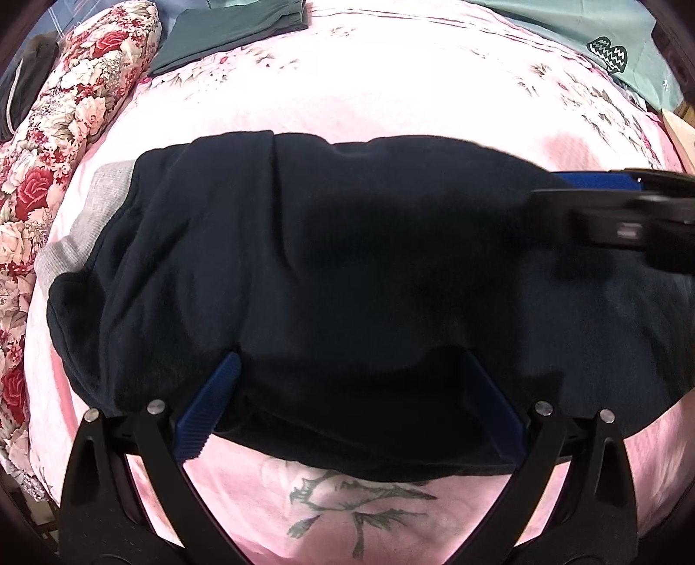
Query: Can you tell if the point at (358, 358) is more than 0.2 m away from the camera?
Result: no
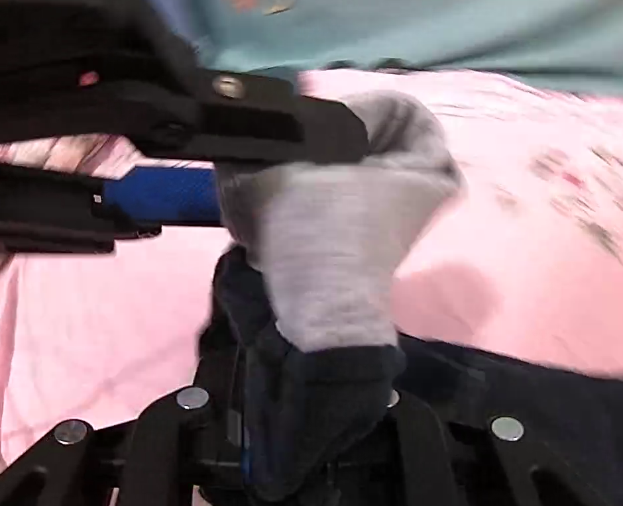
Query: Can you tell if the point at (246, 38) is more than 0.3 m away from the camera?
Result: yes
